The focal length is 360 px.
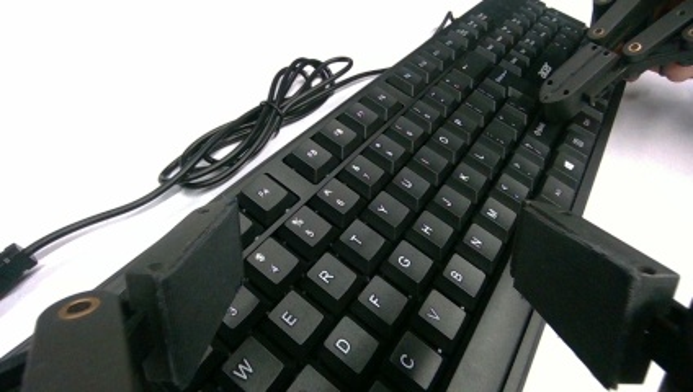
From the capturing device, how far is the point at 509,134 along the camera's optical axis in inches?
7.50

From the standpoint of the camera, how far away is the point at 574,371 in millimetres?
138

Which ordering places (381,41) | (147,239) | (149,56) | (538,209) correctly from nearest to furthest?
(538,209) → (147,239) → (149,56) → (381,41)

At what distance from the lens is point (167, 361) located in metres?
0.064

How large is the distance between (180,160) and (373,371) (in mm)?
123

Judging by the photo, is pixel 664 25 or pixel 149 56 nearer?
pixel 664 25

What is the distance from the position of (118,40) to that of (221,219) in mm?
201

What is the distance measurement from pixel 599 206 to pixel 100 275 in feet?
0.792

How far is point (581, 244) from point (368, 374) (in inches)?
2.92

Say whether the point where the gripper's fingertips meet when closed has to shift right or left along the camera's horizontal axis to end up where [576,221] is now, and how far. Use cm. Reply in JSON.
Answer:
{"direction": "right", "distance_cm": 4.3}

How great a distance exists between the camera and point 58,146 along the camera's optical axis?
163mm

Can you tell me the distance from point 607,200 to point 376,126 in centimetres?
13.9

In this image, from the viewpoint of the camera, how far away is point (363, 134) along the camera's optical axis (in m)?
0.173

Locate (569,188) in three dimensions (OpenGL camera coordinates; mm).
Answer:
(110, 4, -174)

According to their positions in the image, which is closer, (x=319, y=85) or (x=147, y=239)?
(x=147, y=239)

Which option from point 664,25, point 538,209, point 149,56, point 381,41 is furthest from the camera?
point 381,41

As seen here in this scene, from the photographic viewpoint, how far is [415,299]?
130 millimetres

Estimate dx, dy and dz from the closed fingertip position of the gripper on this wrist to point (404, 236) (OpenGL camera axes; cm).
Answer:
(1.4, -0.9, -3.2)

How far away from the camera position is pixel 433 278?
13.7 cm

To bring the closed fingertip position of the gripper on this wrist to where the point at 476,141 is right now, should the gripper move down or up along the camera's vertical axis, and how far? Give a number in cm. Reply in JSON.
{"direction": "up", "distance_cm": 3.6}

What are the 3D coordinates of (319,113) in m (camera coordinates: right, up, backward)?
(-0.016, 0.048, -0.206)

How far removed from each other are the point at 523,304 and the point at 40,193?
0.658 ft

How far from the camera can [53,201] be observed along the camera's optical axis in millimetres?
146

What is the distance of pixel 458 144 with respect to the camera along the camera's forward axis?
0.582 ft

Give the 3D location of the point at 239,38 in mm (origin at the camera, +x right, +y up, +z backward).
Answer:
(-73, 107, -240)

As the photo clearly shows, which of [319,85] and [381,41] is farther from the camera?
[381,41]

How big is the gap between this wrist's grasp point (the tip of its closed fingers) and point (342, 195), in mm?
35
